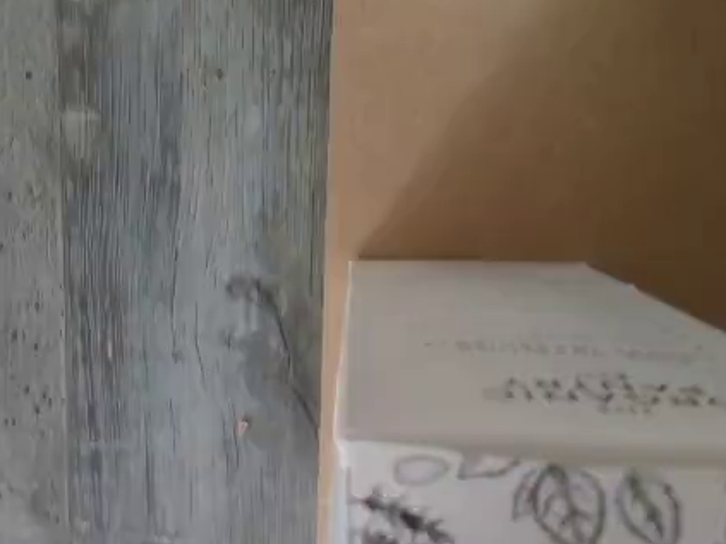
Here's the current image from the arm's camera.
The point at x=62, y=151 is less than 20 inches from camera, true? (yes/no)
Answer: yes
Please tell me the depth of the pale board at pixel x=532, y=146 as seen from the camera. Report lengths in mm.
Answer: 285 millimeters or so.
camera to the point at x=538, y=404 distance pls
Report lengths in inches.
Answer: The depth is 4.7 inches.
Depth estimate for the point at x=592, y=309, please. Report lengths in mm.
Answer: Its depth is about 197 millimeters.
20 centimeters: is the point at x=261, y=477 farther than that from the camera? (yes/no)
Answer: yes
